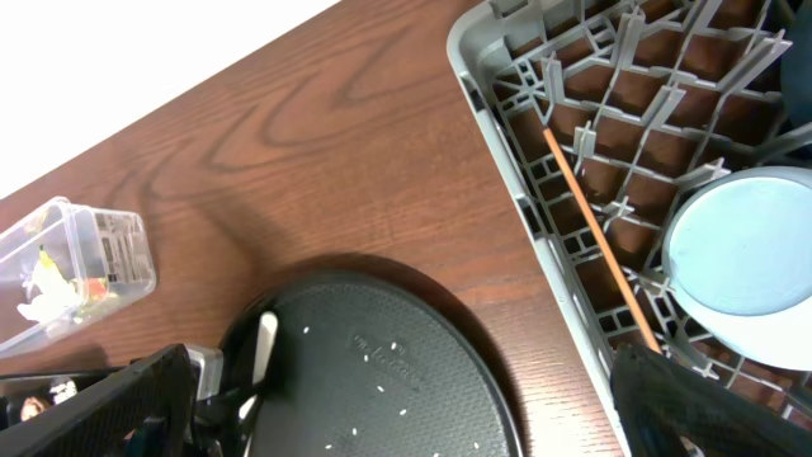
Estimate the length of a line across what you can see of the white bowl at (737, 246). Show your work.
Physical span ~ 10.2 cm
Edge pixels: (737, 173), (737, 351)
Span in the image = 351 - 173 = 178 px
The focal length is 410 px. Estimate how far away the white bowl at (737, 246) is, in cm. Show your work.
Distance = focal length * physical span / span in the image = 410 * 10.2 / 178 = 23.5 cm
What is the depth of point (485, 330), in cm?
37.4
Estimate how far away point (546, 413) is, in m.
0.352
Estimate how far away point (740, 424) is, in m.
0.061
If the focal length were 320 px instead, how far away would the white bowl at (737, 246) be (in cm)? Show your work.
Distance = focal length * physical span / span in the image = 320 * 10.2 / 178 = 18.3 cm
